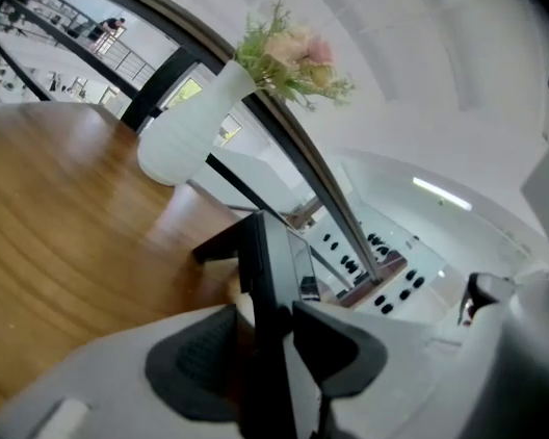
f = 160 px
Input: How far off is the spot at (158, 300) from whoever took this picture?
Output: 11.3 cm
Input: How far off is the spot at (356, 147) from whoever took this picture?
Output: 263.5 cm
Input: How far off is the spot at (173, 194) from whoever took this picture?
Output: 22.2 cm
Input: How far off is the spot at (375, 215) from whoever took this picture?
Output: 384.6 cm
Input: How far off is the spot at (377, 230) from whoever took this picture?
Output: 363.2 cm
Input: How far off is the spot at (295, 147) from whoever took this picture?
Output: 41.1 cm
